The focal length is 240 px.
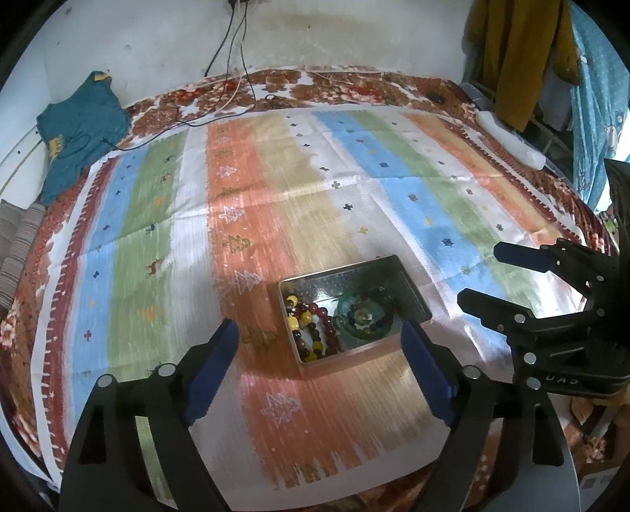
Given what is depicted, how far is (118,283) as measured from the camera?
277mm

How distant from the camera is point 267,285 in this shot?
30.5 cm

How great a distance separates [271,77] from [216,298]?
0.890 meters

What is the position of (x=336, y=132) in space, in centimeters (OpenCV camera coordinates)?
(4.3, -33.3, 56.9)

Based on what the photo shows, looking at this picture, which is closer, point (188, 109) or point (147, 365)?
point (147, 365)

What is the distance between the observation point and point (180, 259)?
0.311 meters

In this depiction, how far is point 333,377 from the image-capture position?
24.0 cm

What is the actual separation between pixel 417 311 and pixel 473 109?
118.5cm

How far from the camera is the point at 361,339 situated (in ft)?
0.860

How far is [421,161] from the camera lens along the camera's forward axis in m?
0.527

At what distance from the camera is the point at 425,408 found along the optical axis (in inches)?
8.15

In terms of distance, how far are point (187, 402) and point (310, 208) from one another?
1.178ft

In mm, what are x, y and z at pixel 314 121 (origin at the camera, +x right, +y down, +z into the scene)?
(-14, -386, 600)

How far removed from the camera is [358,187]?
16.87 inches

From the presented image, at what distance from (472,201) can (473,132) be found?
1.875 ft

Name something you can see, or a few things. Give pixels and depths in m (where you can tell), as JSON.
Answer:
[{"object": "striped cloth", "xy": [276, 205], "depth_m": 0.393}, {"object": "curtain", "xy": [599, 91]}, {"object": "metal tin", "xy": [414, 288], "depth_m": 0.244}]

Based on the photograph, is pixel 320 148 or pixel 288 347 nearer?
pixel 288 347

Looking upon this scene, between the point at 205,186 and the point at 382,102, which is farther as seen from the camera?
the point at 382,102
